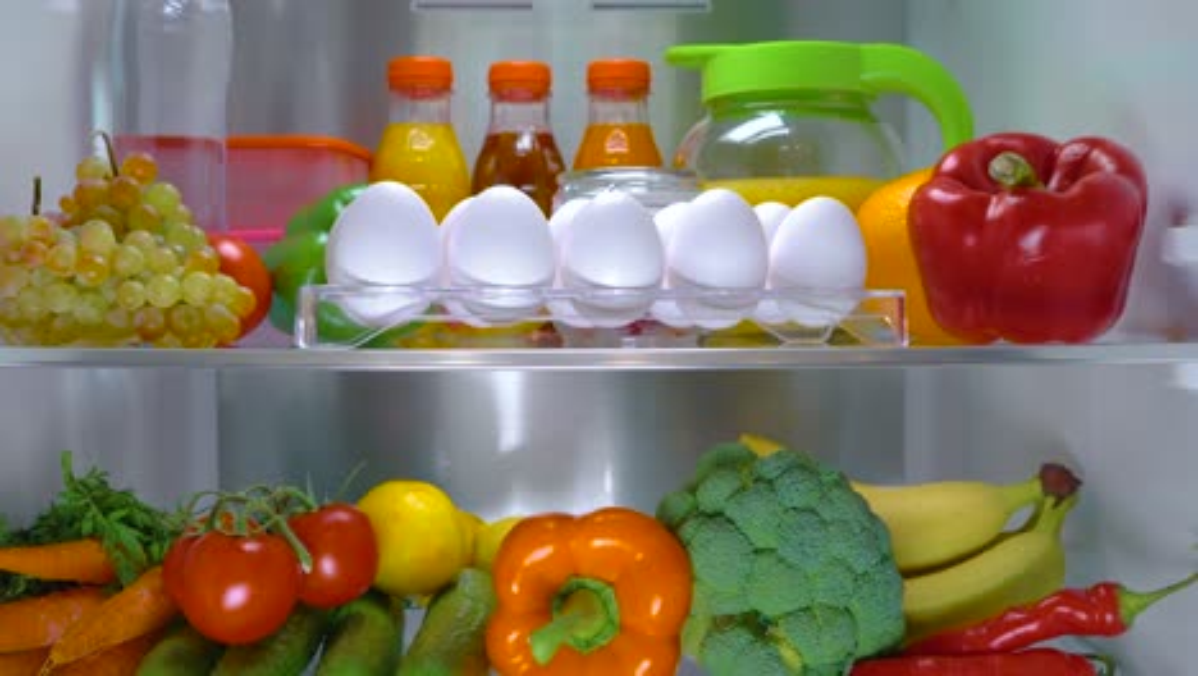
the banana @ (945, 518) to the red bell pepper @ (1030, 236) straight line: 0.17 metres.
line length the banana bunch @ (971, 544) to the green pitcher lid @ (830, 75): 0.23 metres.
camera range to the banana @ (945, 518): 1.20 metres.
